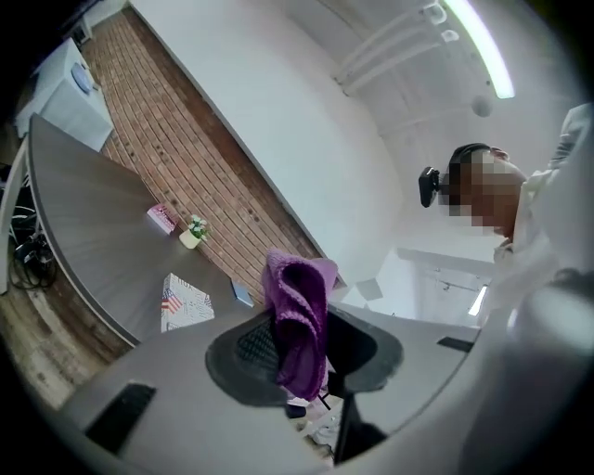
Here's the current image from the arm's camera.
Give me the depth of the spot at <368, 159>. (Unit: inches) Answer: 54.2
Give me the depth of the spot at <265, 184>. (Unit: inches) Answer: 39.9
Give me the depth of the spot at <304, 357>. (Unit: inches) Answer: 3.0
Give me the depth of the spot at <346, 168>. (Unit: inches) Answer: 47.9
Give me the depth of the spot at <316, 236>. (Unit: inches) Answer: 43.9
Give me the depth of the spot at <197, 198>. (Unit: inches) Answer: 31.3
